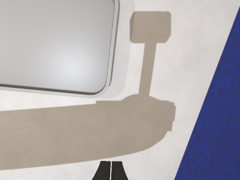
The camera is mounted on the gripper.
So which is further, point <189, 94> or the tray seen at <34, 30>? Point <189, 94>.
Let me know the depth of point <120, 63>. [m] About 0.296 m.
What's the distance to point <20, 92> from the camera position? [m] About 0.289 m.
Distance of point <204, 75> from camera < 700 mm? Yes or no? Yes.
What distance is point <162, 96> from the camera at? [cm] About 31.5 cm.
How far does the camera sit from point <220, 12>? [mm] About 297 mm.
